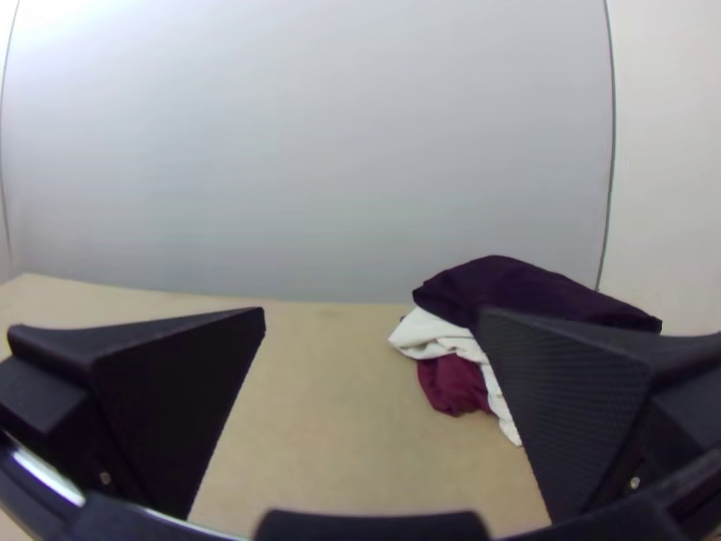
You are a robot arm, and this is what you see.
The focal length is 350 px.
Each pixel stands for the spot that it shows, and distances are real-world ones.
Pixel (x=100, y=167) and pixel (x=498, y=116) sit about 928 millimeters from each other.
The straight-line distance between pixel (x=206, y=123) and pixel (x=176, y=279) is 362 millimeters.
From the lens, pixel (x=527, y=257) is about 687 millimeters away.
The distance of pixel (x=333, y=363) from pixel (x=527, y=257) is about 492 millimeters.
